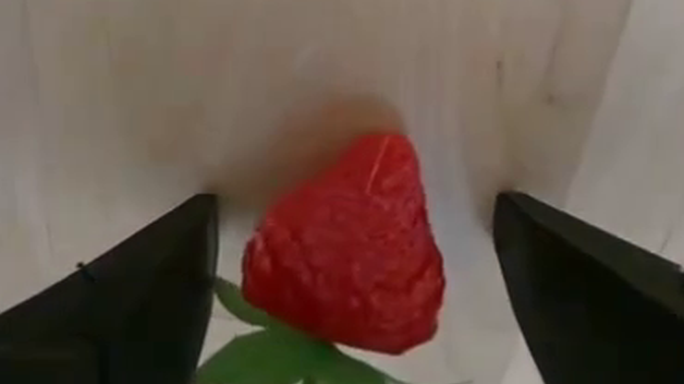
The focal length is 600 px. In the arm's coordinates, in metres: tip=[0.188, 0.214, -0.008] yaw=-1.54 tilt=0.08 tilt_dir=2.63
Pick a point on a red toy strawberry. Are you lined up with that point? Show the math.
Red toy strawberry: at (342, 266)
Going straight down, the gripper lands at: (355, 217)
Error right in the picture: about -0.003 m
Error up in the picture: about 0.001 m
Picture right, in the arm's axes = (cos(yaw), sin(yaw)) = (cos(-1.54), sin(-1.54)) = (0.031, -1.000)
Picture up, in the arm's axes = (-sin(yaw), cos(yaw)) = (1.000, 0.031)
Move = error right * picture right + error up * picture up = -0.003 * (0.031, -1.000) + 0.001 * (1.000, 0.031) = (0.001, 0.003) m
New position = tip + move = (0.188, 0.214) + (0.001, 0.003) = (0.189, 0.217) m
Distance to move = sqrt(0.001^2 + 0.003^2) = 0.003 m
Lined up (within 0.02 m)? 0.003 < 0.02, so yes
